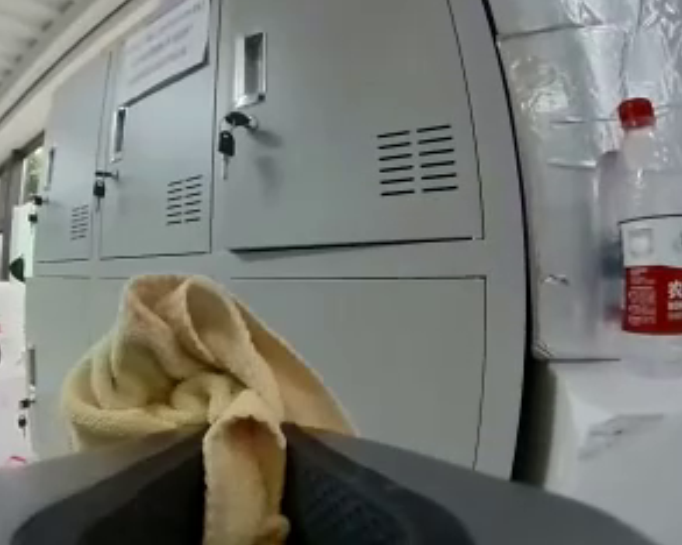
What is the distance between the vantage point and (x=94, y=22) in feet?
4.18

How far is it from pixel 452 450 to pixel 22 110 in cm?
309.8

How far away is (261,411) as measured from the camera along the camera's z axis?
9.8 centimetres

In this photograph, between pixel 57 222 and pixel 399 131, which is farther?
pixel 57 222

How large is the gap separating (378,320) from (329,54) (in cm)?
27.9

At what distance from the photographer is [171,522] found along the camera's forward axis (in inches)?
2.92

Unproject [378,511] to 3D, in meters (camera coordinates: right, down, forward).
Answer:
(0.010, 0.051, 0.070)

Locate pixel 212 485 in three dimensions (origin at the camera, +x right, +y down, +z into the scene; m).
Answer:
(-0.034, 0.063, 0.090)

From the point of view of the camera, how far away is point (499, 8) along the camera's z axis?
0.35 meters

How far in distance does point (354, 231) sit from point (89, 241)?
487 mm

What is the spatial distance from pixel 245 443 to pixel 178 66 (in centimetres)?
53.8

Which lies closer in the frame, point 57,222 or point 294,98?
point 294,98

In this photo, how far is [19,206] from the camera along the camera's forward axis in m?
2.29

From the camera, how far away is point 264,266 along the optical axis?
37.1 centimetres

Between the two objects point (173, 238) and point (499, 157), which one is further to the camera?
point (173, 238)

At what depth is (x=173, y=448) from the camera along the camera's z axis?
0.282ft

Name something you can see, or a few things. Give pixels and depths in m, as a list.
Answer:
- cloth [182,357]: 0.100 m
- lockers [341,103]: 0.337 m

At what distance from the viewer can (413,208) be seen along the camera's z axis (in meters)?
0.31
